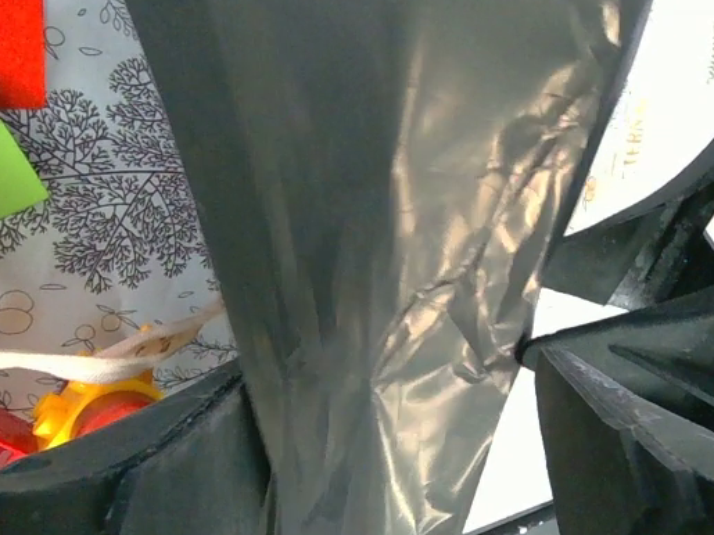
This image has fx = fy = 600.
(1) How do the surface at (222, 430) and the surface at (612, 236) compare, which is closer to the camera?
Solution: The surface at (222, 430)
(2) What margin of depth does the surface at (653, 251) have over the surface at (15, 431), in mm? Spell it out.
Solution: Eighty-four millimetres
(3) what is distance of the surface at (702, 165) to the camera
Answer in mm. Spell it out.
Solution: Two hundred fifty-nine millimetres
(4) Work out how far the surface at (88, 168) is from the camera's viewpoint. Answer in mm. Spell it out.
Solution: Two hundred fourteen millimetres
(5) depth of the surface at (42, 264)
Answer in mm. Spell it out.
Solution: Two hundred eleven millimetres
